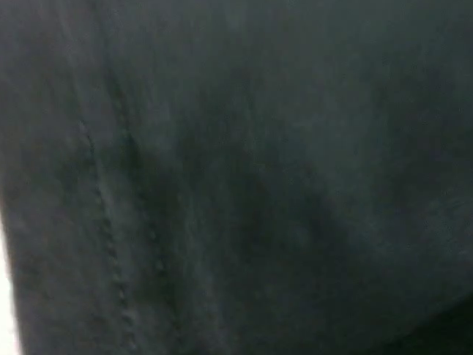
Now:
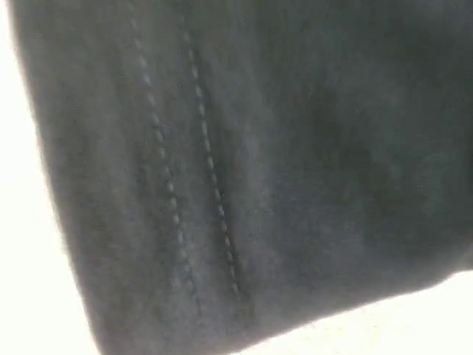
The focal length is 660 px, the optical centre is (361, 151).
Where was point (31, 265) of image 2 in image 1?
out of view
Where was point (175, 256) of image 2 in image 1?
out of view
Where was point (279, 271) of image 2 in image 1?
out of view
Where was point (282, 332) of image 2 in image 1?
out of view
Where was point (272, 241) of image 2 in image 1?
out of view
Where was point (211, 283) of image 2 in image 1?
out of view
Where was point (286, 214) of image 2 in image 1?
out of view
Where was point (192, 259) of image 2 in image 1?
out of view
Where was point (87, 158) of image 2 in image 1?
out of view
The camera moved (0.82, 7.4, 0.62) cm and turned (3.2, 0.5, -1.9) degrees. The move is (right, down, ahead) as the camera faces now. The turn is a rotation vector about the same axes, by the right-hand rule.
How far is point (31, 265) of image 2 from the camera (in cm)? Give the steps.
Same point in image 1: out of view, so can't triangulate
Depth by eye ~ 13.9 cm
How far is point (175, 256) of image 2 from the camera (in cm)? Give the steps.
Same point in image 1: out of view, so can't triangulate
Depth by eye ~ 13.5 cm
